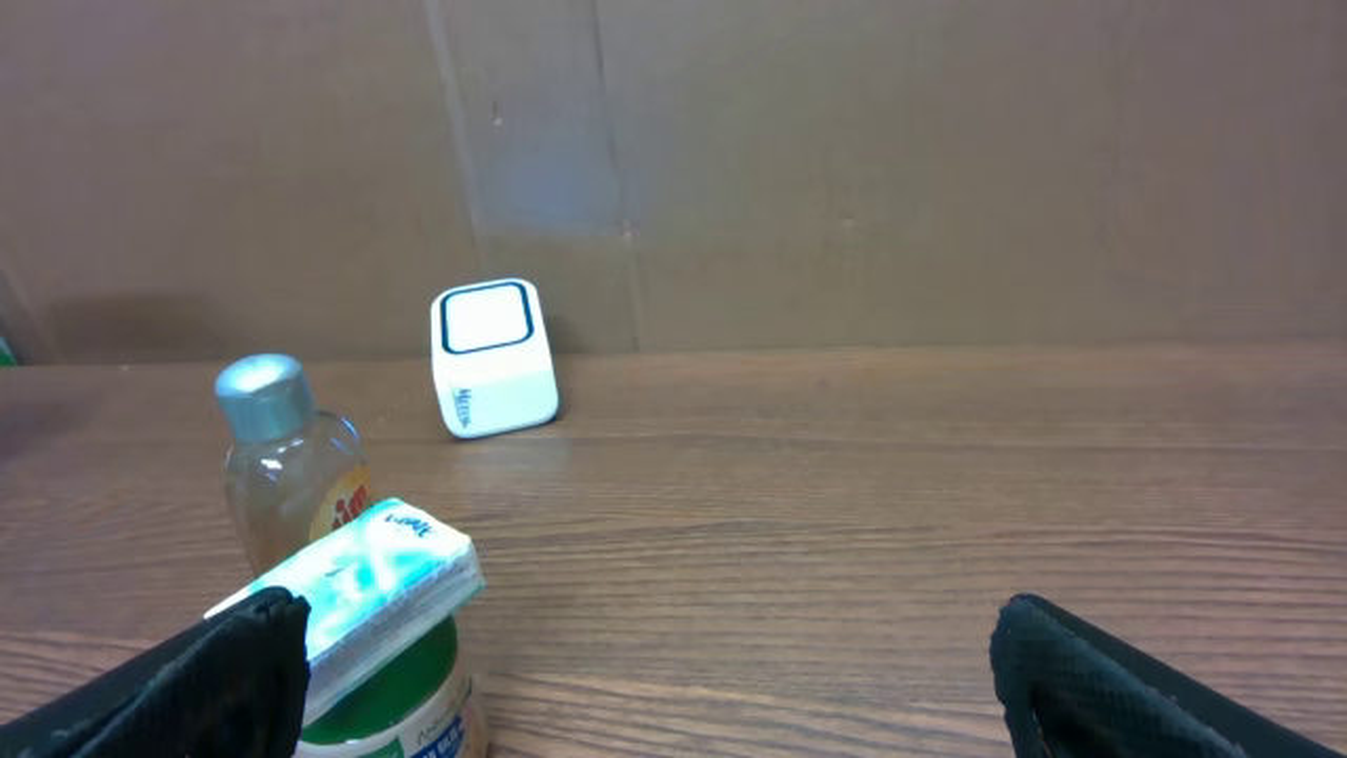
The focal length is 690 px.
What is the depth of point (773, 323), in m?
0.626
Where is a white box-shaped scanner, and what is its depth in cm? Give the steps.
Location: (489, 333)
Endpoints: (431, 369), (547, 346)
Span in pixels = √((547 - 431)² + (369 - 346)²) = 118 px
Actual span ≈ 8.9 cm
Depth = focal length × actual span / span in pixels = 690 × 8.9 / 118 = 52.0 cm
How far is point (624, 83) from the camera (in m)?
0.561
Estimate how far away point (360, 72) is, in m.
0.600
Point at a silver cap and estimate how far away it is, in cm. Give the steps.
Location: (264, 392)
Endpoints: (248, 358), (281, 436)
Span in pixels = √((281 - 248)² + (436 - 358)²) = 85 px
Actual span ≈ 3.3 cm
Depth = focal length × actual span / span in pixels = 690 × 3.3 / 85 = 26.8 cm
